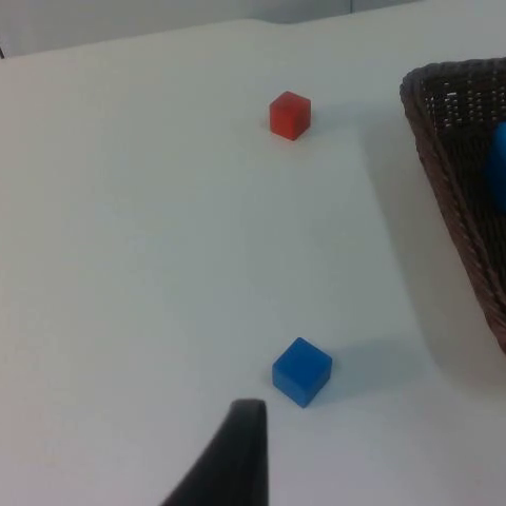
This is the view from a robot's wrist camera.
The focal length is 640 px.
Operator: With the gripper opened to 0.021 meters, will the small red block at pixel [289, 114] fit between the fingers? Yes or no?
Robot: no
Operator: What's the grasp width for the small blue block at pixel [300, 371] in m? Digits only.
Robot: 0.034
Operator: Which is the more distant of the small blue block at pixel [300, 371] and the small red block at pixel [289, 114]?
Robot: small red block
